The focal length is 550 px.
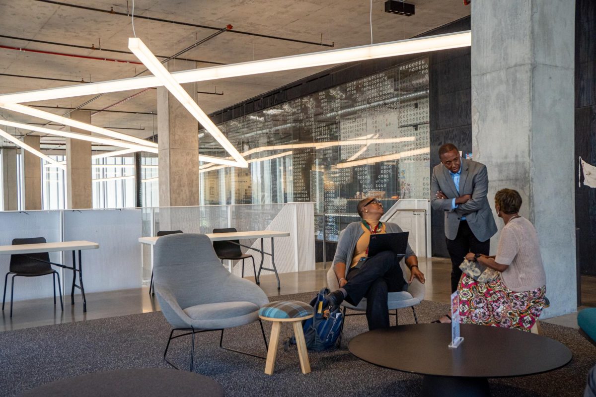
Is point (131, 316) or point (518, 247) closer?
point (518, 247)

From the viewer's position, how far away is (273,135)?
15352 millimetres

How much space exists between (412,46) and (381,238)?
2054 millimetres

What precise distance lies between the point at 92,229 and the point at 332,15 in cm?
501

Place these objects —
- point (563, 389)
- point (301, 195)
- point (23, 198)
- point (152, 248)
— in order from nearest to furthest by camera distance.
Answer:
point (563, 389)
point (152, 248)
point (301, 195)
point (23, 198)

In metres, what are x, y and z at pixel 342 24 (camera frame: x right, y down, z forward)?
(0.77, -2.98, 9.45)

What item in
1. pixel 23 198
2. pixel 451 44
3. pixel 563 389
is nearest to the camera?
pixel 563 389

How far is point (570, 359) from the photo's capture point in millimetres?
2639

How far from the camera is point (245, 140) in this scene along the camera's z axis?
16859 mm

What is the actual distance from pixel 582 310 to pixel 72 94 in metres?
5.32

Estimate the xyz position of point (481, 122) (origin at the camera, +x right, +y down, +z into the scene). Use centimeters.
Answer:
(176, -73, 530)

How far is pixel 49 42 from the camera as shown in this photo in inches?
398

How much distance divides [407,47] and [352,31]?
4933 millimetres

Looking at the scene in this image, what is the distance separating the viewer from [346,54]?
5.27 m

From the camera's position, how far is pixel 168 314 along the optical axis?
3.66 m

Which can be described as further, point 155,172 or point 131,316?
point 155,172

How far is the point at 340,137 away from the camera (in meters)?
12.6

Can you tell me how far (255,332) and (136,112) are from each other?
46.7ft

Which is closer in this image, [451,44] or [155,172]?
[451,44]

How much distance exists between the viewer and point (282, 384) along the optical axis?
134 inches

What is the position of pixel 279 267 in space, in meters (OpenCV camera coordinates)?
(-0.29, 1.07, 8.55)

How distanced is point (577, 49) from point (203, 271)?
624 centimetres

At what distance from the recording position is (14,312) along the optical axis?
5.92 m
